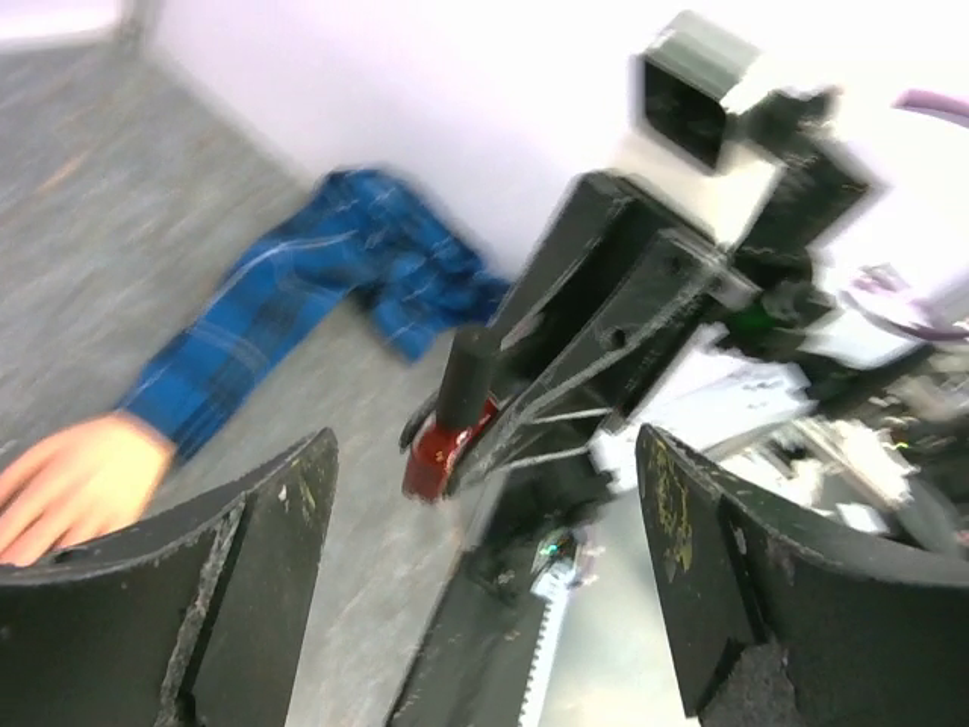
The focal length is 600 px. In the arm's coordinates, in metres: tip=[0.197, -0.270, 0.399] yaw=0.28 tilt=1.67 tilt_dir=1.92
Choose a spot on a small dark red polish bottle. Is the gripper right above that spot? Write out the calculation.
Small dark red polish bottle: at (465, 408)
Going straight down, the gripper lands: below the image
Offset right in the image ≈ 0.008 m
Offset up in the image ≈ 0.034 m
Image right, in the arm's axes = (cos(yaw), sin(yaw)) = (cos(0.28), sin(0.28)) = (0.961, 0.276)
Image up, in the arm's axes = (-sin(yaw), cos(yaw)) = (-0.276, 0.961)
Move = offset right × image right + offset up × image up = 0.008 × (0.961, 0.276) + 0.034 × (-0.276, 0.961) = (-0.002, 0.035) m
New position = tip + move = (0.197, -0.270) + (-0.002, 0.035) = (0.195, -0.235) m
Distance to move = √((-0.002)² + 0.035²) = 0.035 m
Lined up (within 0.02 m)? 0.035 ≥ 0.02, so no
